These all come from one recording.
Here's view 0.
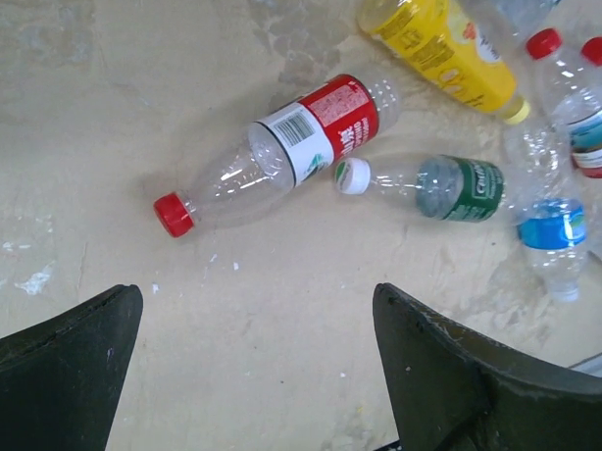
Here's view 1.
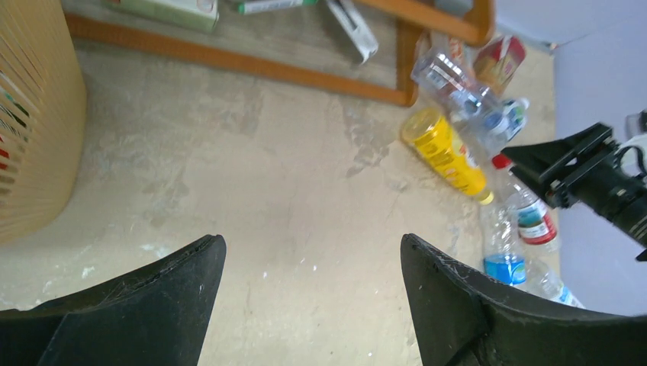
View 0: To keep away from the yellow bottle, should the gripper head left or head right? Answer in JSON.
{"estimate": "left"}
